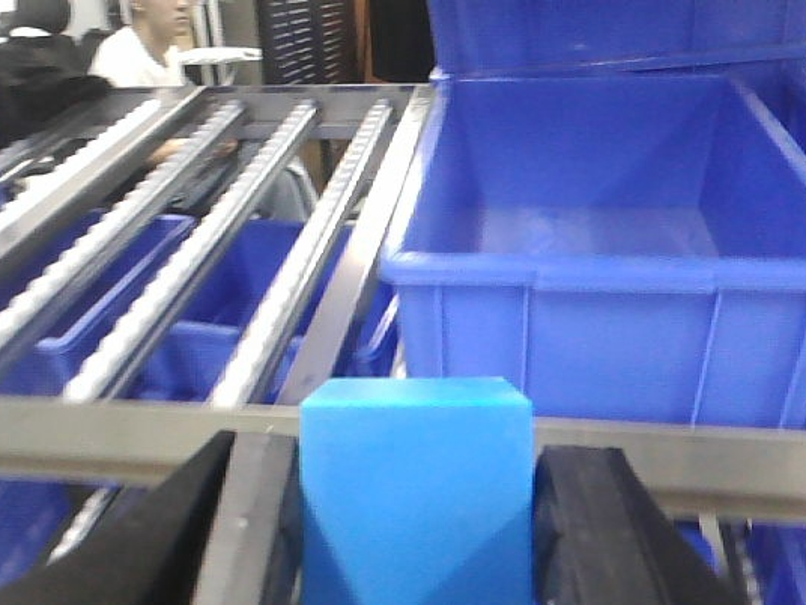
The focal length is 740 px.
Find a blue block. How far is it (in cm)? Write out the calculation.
Location: (414, 482)
Endpoints: (304, 504), (531, 504)
Size in the image = 531 - 304 = 227 px
Actual size: about 3.3 cm
Depth = focal length * actual size / size in the image = 740 * 3.3 / 227 = 10.8 cm
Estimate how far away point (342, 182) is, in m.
1.10
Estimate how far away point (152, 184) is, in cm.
115.7
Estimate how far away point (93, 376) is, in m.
0.72
